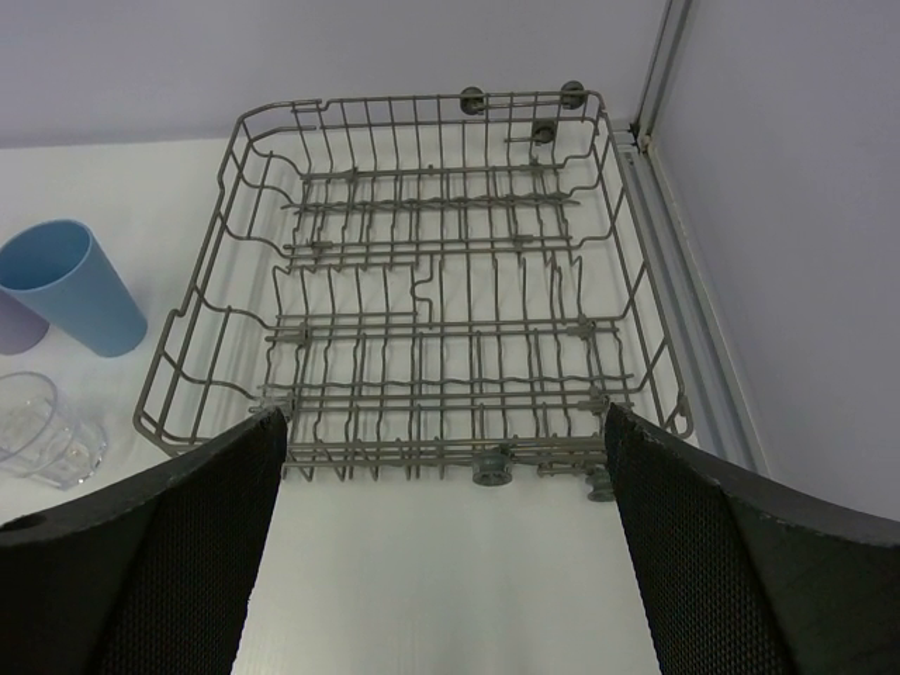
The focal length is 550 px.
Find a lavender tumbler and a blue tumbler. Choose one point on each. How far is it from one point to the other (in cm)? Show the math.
Lavender tumbler: at (23, 329), depth: about 56.7 cm
Blue tumbler: at (45, 253), depth: about 52.1 cm
Offset in the image plane: about 9.2 cm
Depth offset = 56.7 - 52.1 = 4.6 cm
Total distance = sqrt(offset in the image plane^2 + depth offset^2) = sqrt(9.2^2 + 4.6^2) = 10.3 cm
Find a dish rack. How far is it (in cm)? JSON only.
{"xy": [423, 277], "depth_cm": 61.2}
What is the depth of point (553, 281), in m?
0.584
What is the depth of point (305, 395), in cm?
53.1
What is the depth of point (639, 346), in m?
0.548
